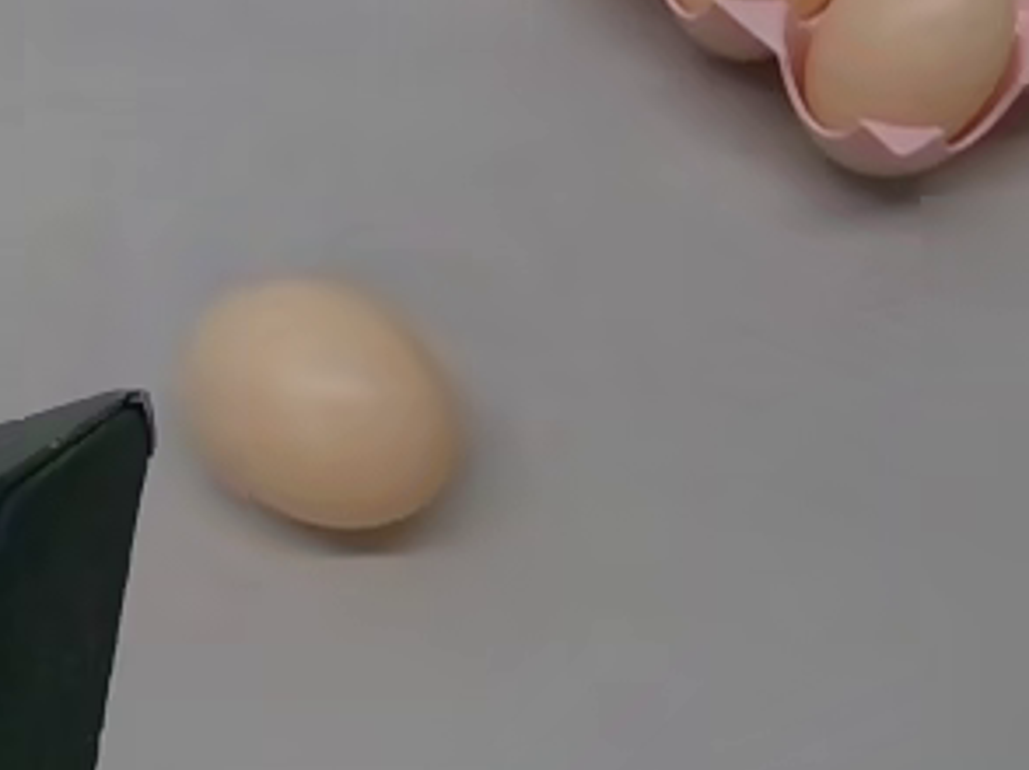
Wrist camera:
Would the loose egg make it through a 10 cm-wide passage?
[a] Yes [b] No
a
